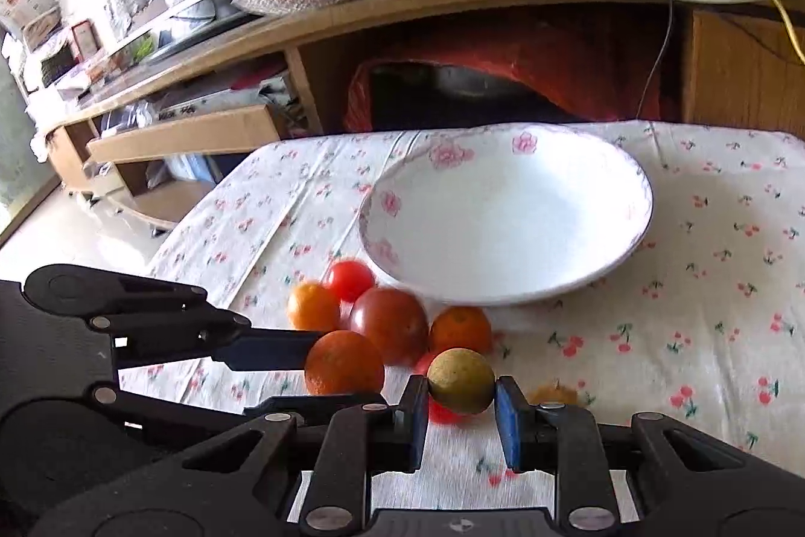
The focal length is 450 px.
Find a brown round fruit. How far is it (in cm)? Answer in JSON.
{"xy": [342, 363], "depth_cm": 16.8}
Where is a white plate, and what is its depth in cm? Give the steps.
Pixel: (499, 214)
Opposite edges: (359, 223), (651, 206)
Size in the image = sqrt((651 - 359)^2 + (223 - 206)^2) = 292 px
Physical size ≈ 17.4 cm
Depth = focal length * physical size / size in the image = 450 * 17.4 / 292 = 26.8 cm
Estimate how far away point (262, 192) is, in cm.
37.7
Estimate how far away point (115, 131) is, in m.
0.636
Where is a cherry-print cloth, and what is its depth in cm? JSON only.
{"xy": [755, 317], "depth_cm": 20.3}
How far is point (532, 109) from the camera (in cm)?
44.1
